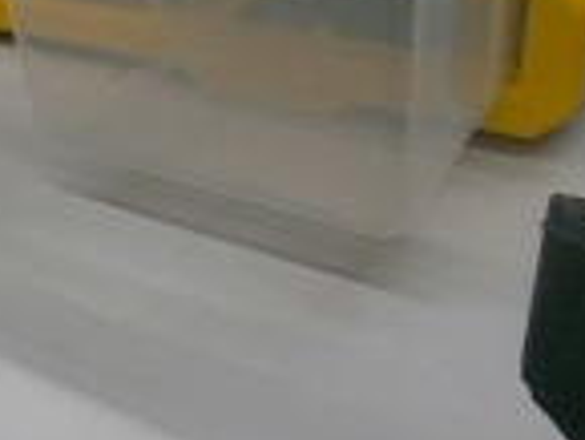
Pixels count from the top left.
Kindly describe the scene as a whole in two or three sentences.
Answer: A translucent, box-like container occupies the upper part of the view, with a pale, smooth surface beneath it and a soft shadow near its lower edge. Part of a yellow object is visible at the upper right, and a dark object, possibly part of the gripper, enters from the right edge. The image is somewhat blurred.
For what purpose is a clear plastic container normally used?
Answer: It is normally used to store and carry items while keeping them visible.
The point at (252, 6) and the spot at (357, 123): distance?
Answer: Approx. 3 cm
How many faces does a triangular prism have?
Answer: Five faces
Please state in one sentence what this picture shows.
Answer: The picture shows a close, slightly blurred view of the lower part of a translucent container above a pale surface, with yellow and dark objects at the edges.
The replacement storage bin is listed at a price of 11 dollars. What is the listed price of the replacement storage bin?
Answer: 11 dollars
